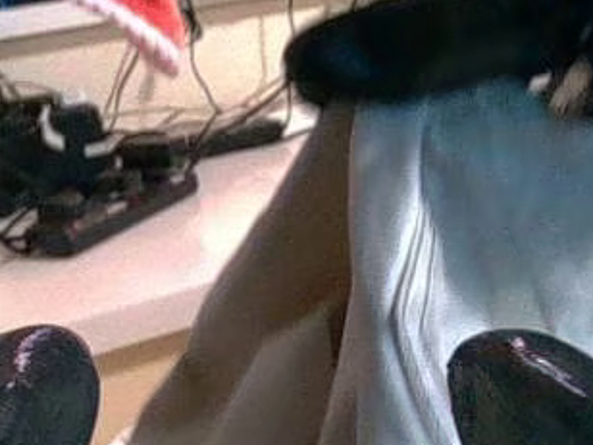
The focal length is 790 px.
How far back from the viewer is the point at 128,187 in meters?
0.821

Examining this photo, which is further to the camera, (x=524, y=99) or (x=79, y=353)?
(x=524, y=99)

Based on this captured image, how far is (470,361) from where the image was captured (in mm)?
100

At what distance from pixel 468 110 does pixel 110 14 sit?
286 mm

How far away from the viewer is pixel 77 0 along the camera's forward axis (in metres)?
0.422

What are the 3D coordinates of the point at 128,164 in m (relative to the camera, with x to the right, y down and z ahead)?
(-0.189, -0.064, 0.866)

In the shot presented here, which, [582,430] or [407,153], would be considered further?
[407,153]

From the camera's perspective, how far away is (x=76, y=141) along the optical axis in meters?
0.867

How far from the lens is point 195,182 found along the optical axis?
0.864m

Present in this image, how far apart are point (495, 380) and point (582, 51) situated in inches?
4.73

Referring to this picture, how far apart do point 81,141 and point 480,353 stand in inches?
32.34

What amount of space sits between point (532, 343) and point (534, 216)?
3.95 inches

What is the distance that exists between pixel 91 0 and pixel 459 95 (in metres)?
0.290

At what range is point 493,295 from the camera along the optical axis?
0.577ft

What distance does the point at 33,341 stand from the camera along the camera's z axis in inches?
3.47

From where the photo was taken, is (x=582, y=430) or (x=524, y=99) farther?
(x=524, y=99)

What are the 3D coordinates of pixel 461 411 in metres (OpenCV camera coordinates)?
(0.021, 0.025, 0.103)

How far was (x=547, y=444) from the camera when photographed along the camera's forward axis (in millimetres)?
80

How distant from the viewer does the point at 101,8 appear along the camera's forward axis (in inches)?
16.78

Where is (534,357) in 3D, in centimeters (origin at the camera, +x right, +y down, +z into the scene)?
(2.7, 1.5, 9.1)
